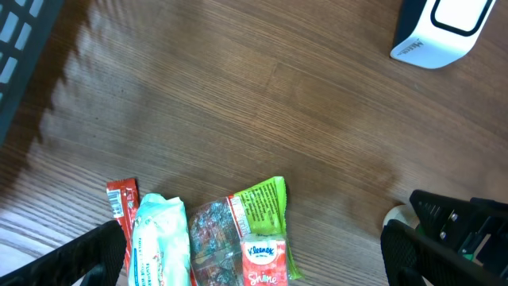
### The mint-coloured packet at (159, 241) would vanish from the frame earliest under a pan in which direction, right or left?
right

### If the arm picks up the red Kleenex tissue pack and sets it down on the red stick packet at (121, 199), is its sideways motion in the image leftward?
yes

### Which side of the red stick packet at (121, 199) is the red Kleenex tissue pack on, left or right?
right

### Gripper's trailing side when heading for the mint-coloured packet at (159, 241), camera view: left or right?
right

